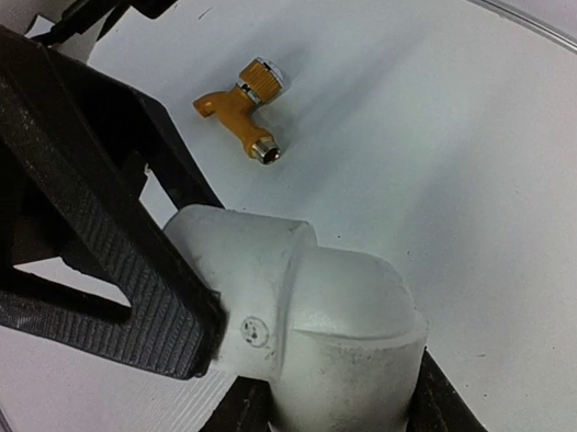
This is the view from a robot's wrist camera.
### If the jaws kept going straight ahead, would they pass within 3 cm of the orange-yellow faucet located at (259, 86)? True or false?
false

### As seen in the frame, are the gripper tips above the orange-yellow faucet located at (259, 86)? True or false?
false

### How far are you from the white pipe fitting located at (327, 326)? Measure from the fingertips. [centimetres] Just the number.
3.9

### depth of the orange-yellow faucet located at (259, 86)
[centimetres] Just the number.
33.1

